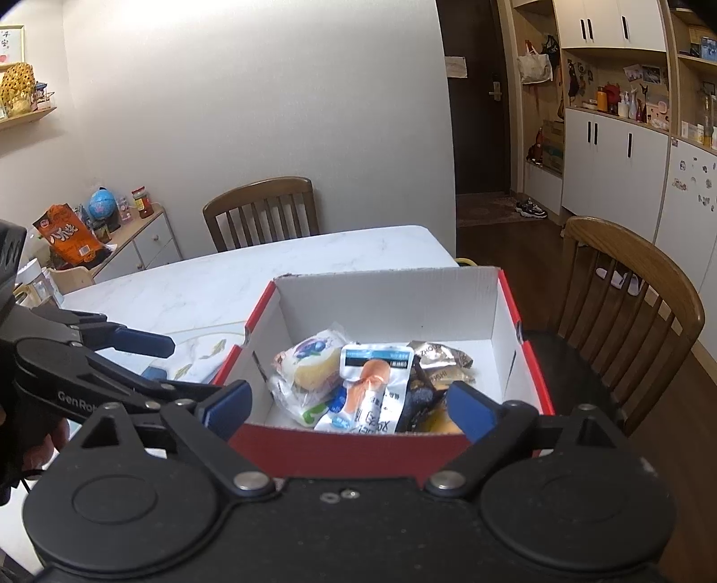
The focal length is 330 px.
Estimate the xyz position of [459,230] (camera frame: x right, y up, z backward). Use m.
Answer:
(0.821, 0.579, -2.414)

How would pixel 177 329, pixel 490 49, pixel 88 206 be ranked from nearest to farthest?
pixel 177 329 → pixel 88 206 → pixel 490 49

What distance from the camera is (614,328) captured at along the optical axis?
1.26m

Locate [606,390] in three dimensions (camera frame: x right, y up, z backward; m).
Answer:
(0.630, -0.209, -0.631)

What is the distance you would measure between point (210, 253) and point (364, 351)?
4.423 feet

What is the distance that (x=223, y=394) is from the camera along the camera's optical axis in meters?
0.10

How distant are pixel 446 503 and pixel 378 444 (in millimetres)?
181

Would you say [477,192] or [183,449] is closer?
[183,449]

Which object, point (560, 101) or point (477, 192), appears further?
point (477, 192)

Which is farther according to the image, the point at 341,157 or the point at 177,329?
the point at 341,157

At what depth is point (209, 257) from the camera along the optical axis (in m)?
0.78

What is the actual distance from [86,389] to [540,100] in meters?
3.27

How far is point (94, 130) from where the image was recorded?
101.0 centimetres

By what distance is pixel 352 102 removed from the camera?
1120mm

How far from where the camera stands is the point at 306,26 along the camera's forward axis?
91.9 centimetres

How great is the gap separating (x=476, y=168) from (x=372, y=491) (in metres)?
3.24

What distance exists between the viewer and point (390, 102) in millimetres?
1126

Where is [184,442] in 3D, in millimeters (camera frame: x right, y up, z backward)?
(-39, -31, -65)

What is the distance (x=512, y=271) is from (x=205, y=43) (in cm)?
202.6

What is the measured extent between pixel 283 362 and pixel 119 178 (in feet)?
4.77

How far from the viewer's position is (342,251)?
27.06 inches

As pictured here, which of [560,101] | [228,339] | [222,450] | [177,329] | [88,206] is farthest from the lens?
[560,101]

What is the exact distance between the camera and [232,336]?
506 mm
